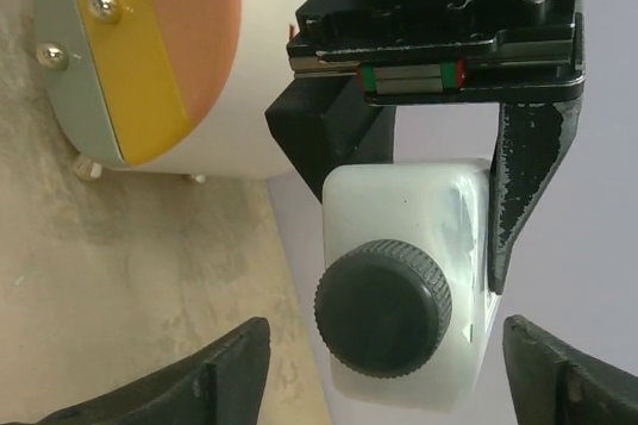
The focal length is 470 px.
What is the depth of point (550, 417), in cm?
10.6
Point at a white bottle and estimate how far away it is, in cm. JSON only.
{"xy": [406, 305], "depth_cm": 12.2}
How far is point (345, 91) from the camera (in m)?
0.158
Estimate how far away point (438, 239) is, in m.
0.132
